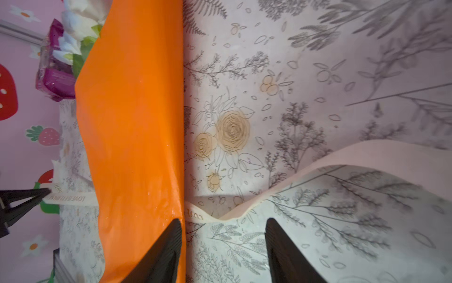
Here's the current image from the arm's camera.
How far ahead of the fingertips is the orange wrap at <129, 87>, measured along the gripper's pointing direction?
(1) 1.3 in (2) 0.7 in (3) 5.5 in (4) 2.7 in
3
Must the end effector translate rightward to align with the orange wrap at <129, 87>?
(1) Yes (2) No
2
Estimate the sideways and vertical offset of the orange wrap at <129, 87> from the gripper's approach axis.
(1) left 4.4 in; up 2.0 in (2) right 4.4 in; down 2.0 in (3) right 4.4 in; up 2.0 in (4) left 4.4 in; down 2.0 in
1
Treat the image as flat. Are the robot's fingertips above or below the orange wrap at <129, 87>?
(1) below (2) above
1
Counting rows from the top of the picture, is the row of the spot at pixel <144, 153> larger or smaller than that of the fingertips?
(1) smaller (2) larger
1
